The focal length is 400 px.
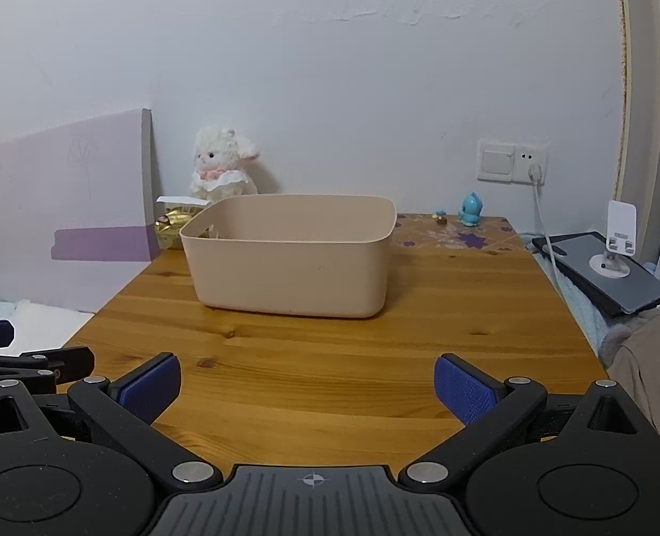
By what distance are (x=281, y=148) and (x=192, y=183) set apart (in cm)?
22.1

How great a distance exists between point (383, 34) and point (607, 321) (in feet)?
2.42

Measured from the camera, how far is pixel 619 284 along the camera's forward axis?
64.1 centimetres

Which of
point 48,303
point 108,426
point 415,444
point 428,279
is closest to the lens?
point 108,426

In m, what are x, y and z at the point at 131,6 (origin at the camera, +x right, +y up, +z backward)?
(-0.491, 0.656, -0.746)

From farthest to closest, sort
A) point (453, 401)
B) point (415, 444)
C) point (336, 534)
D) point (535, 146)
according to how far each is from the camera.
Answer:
point (535, 146) → point (415, 444) → point (453, 401) → point (336, 534)

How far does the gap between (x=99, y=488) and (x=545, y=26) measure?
3.275ft

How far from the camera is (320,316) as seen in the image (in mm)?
541

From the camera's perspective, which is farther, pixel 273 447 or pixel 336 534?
pixel 273 447

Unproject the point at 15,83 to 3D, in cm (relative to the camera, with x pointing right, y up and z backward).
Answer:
(-97.5, 57.7, -84.9)

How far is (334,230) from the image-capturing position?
67.2 cm

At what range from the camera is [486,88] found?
2.515 ft

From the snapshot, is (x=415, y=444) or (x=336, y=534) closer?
(x=336, y=534)

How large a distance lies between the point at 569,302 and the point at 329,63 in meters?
0.70

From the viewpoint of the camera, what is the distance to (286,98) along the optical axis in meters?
0.83

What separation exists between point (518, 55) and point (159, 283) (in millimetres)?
874

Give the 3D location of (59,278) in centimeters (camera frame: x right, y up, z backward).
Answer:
(-80.6, -3.2, -99.4)

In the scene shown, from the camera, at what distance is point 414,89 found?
792 millimetres

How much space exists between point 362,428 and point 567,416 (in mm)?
307

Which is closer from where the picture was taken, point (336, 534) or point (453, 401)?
point (336, 534)

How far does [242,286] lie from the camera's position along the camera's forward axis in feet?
1.70

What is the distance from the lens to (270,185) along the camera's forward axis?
3.056ft

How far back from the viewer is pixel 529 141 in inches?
31.64
